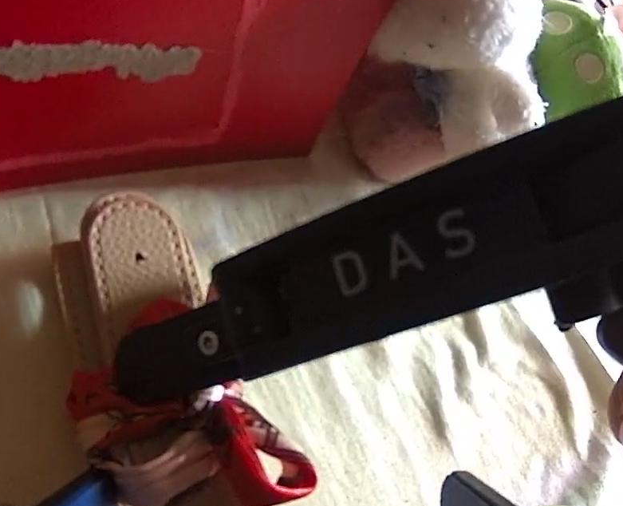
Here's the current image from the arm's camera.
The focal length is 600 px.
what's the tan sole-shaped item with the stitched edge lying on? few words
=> a pale, wrinkled cloth
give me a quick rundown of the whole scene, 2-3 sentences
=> A black gripper arm marked DAS reaches in from the right over a pale, wrinkled cloth. Below its tip is a tan, stitched sole-shaped item with red and pinkish fabric on it. A red box sits at the top left, with a fluffy white item and a green spotted one at the top right.
Which is nearer to us in this shot, pixel (57,227) or the green plush at (579,50)?
=> Comparing pixel (57,227) with the green plush at (579,50), the nearer to the camera is pixel (57,227).
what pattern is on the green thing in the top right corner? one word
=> Dots
